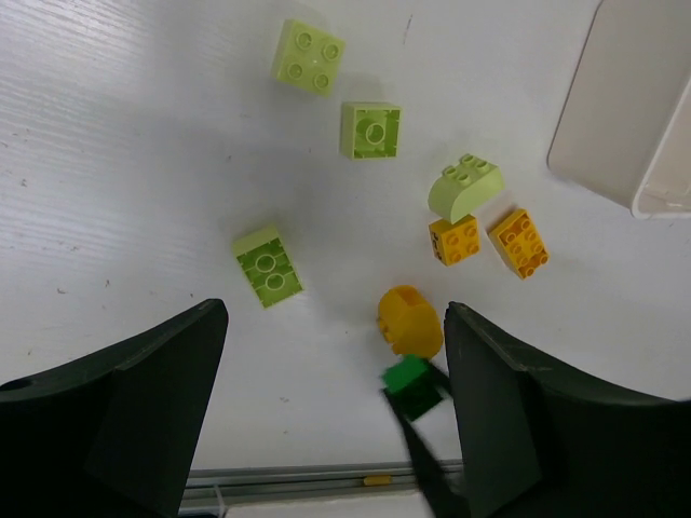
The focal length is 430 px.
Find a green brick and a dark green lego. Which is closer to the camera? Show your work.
Green brick: at (308, 53), depth ≈ 22.7 cm
Dark green lego: at (408, 380), depth ≈ 30.2 cm
Comparison: 22.7 < 30.2
Closer: green brick
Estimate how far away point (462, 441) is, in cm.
12.1
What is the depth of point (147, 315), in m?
0.284
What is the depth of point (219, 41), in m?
0.227
